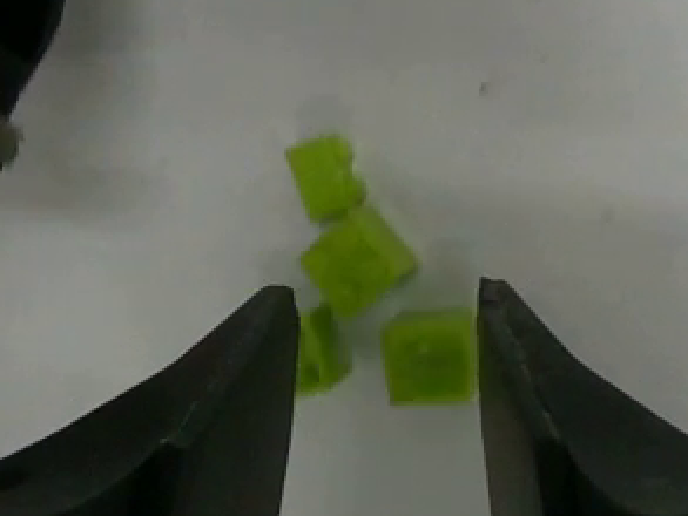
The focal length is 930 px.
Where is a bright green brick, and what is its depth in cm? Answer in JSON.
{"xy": [358, 259], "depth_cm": 17.7}
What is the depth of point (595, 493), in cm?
6.5
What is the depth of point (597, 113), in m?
0.17
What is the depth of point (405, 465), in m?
0.19
